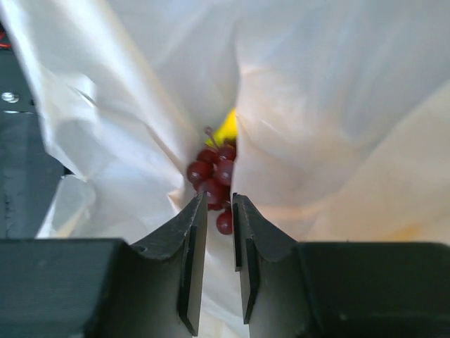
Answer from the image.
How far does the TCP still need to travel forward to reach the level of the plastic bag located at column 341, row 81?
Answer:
About 5.4 in
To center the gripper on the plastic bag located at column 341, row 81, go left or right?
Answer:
Right
